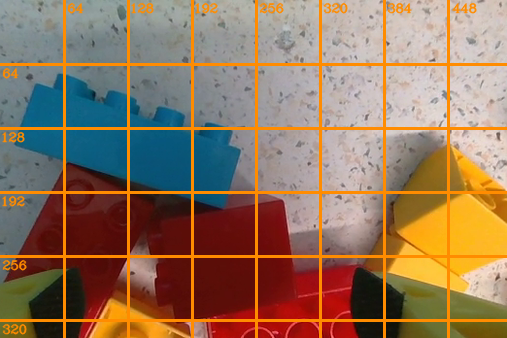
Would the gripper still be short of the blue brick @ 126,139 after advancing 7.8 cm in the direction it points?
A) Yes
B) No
B

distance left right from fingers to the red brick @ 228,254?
0.3 cm right.

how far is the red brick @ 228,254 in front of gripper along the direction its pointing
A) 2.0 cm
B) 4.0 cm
A

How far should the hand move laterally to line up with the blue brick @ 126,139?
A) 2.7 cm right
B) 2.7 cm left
B

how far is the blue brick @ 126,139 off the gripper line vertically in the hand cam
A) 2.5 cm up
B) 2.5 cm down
A

